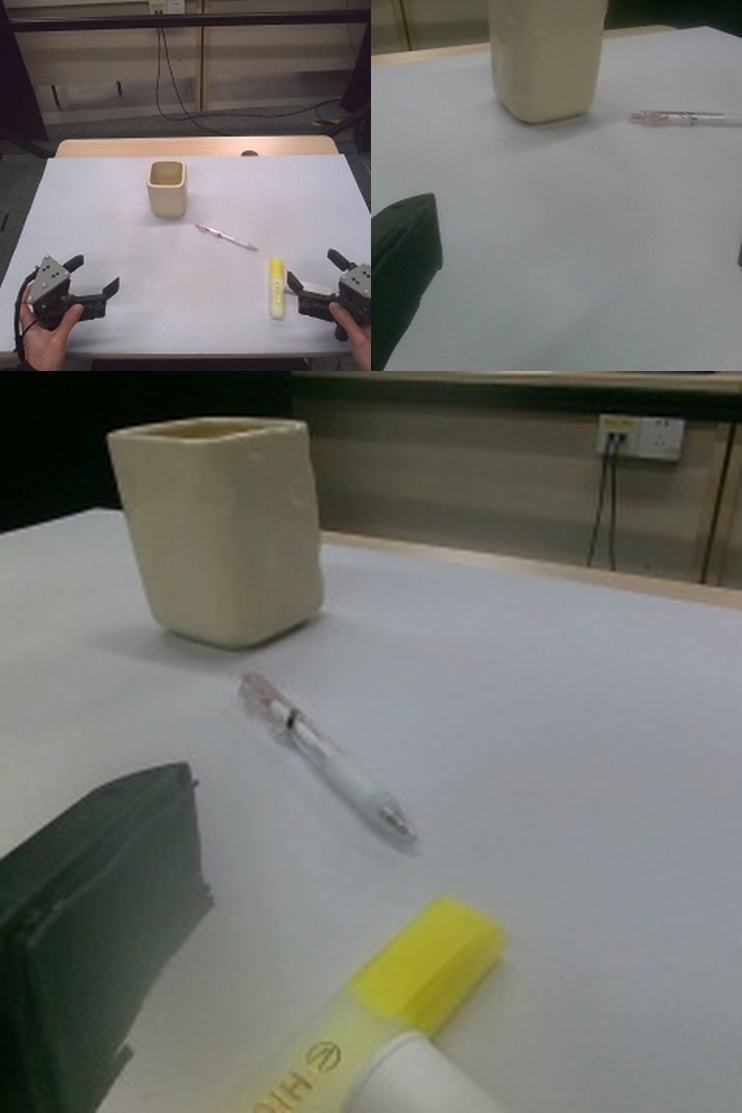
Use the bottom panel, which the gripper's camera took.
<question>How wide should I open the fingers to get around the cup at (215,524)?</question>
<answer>0.095 meters</answer>
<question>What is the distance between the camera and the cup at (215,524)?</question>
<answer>0.327 meters</answer>
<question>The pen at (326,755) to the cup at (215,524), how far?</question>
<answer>0.144 meters</answer>
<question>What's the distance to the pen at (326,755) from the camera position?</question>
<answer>0.265 meters</answer>
